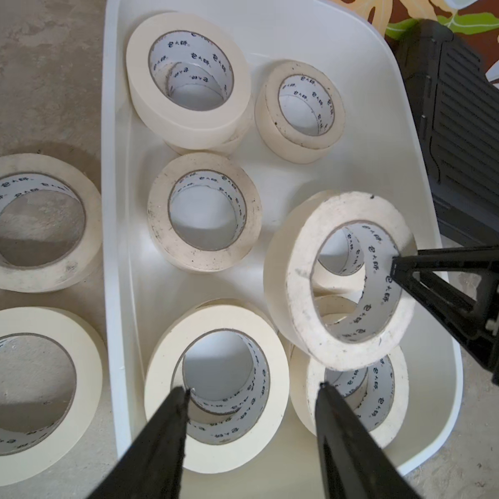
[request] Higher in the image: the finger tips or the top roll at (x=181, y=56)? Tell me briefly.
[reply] The top roll at (x=181, y=56) is higher in the image.
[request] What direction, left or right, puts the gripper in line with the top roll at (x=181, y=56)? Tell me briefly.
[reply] Left, I think.
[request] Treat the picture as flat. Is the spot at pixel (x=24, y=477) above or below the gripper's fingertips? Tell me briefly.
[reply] The spot at pixel (x=24, y=477) appears below the gripper's fingertips in the picture.
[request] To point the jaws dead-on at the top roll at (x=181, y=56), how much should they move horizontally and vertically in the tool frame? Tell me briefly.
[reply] Move 8.0 cm to the left and 12.1 cm up.
